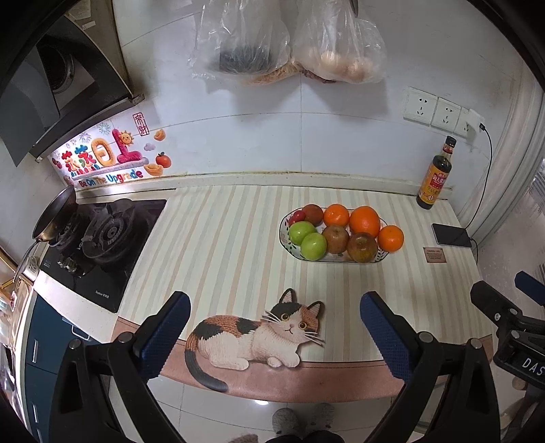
the fruit plate at (284, 235) distance to camera	48.3 centimetres
point (136, 195) range from camera	66.9 centimetres
point (162, 270) depth (from camera)	46.7 centimetres
